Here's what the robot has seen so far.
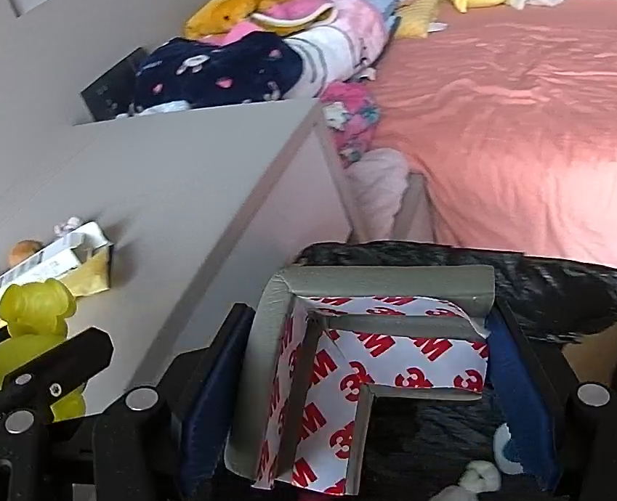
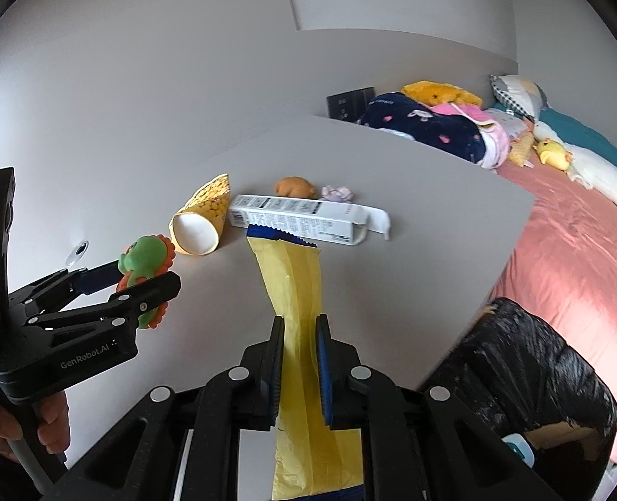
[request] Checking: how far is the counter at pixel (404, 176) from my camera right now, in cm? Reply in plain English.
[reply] Along the camera's viewing axis, the counter at pixel (404, 176) is 30.5 cm out.
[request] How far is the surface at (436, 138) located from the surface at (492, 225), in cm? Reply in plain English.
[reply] The surface at (492, 225) lies at a distance from the surface at (436, 138) of about 29.4 cm.
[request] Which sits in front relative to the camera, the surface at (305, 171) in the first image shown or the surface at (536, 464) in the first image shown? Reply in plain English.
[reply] Comparing the surface at (305, 171) in the first image shown and the surface at (536, 464) in the first image shown, the smaller distance from the camera belongs to the surface at (536, 464) in the first image shown.
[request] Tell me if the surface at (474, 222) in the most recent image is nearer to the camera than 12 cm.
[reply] No
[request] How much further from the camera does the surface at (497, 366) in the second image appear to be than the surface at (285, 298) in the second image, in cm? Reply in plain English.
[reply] The surface at (497, 366) in the second image is more remote from the camera than the surface at (285, 298) in the second image by 14.3 cm.
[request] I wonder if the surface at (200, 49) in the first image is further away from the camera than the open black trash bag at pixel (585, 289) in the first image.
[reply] Yes
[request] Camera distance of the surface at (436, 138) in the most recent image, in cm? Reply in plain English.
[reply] The camera depth at the surface at (436, 138) in the most recent image is 43.4 cm.
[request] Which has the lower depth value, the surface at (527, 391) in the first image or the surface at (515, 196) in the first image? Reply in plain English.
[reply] Of the surface at (527, 391) in the first image and the surface at (515, 196) in the first image, the one in front from the camera's view is the surface at (527, 391) in the first image.
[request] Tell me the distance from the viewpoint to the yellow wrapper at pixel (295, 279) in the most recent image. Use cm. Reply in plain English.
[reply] The distance between the camera and the yellow wrapper at pixel (295, 279) in the most recent image comes out to 12.1 cm.
